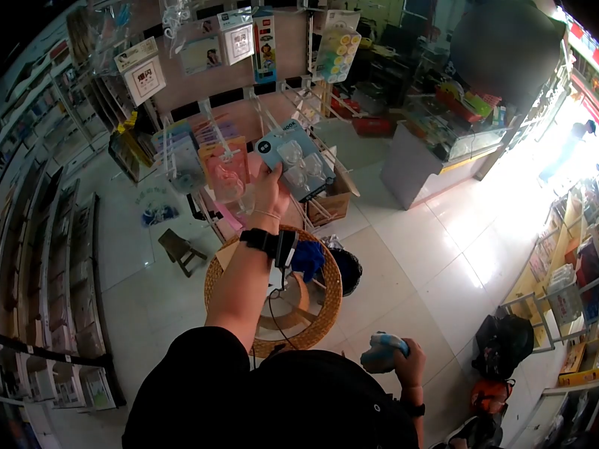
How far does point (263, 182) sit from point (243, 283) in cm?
20.1

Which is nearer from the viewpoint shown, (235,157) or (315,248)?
(235,157)

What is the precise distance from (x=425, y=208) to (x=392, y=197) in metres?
0.327

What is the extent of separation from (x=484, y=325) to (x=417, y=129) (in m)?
1.524

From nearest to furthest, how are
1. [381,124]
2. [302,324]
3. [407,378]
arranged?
[407,378] → [302,324] → [381,124]

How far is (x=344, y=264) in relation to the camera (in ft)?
4.008

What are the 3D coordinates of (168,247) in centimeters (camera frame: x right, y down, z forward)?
(-93.6, 14.7, 145.3)

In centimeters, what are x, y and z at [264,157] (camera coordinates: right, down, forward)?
(-7.2, -13.8, 45.6)

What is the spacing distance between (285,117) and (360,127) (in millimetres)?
1866

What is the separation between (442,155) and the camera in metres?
1.258

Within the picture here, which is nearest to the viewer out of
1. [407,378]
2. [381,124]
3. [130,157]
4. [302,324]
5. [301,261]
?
[407,378]

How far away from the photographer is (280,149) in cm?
45.1

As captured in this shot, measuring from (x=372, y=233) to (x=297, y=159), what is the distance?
130.4 centimetres

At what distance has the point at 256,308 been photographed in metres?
0.379

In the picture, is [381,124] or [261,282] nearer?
[261,282]

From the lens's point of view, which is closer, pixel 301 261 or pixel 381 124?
pixel 301 261

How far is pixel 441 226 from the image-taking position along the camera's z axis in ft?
5.428

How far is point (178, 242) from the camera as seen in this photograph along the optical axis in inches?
54.03

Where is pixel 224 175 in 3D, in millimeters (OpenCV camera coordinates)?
(-154, -101, 450)

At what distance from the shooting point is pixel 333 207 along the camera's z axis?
122.4 cm

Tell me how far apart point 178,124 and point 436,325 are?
1669mm

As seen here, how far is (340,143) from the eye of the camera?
6.955ft

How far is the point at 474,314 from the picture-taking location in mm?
1227
